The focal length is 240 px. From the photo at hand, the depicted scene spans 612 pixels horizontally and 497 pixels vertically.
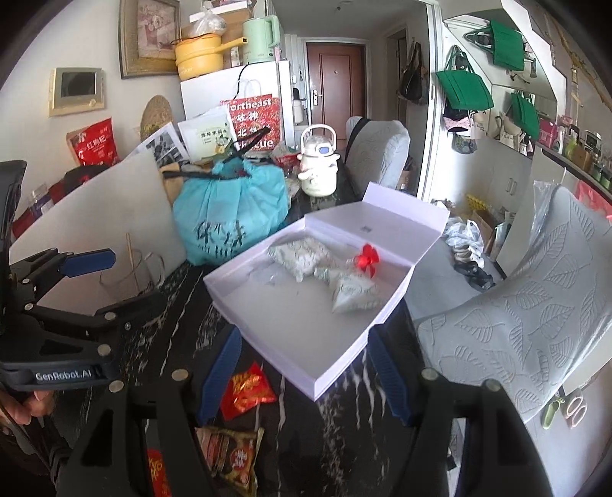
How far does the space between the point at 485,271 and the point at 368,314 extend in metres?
1.613

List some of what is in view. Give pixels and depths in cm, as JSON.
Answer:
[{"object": "red snack packet", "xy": [247, 390], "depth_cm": 23.6}, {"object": "small red pinwheel", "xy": [367, 259], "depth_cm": 35.2}, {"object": "brown snack packet", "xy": [230, 455], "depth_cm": 16.7}, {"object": "open white box", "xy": [291, 317], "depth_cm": 33.6}]

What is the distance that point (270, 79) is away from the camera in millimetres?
767

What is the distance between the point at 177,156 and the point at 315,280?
0.616m

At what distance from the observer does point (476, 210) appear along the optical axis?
160.5 centimetres

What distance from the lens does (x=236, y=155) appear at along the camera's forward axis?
1.195 feet

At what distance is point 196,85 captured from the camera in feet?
2.449

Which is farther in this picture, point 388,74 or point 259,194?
point 388,74

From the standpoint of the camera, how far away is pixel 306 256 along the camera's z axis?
37.1 centimetres

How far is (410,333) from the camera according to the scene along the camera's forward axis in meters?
0.308

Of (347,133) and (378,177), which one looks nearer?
(378,177)

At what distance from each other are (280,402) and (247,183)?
334 millimetres

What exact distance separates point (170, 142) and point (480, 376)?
1.149 metres

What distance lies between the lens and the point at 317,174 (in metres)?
0.567

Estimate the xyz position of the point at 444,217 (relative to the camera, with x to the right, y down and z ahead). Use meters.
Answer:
(0.323, -0.108, 0.462)

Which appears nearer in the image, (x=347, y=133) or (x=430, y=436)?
(x=430, y=436)

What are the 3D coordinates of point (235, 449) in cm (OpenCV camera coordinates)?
(-6.9, 18.7, 17.6)

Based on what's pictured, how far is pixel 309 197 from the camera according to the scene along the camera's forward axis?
63.8 centimetres
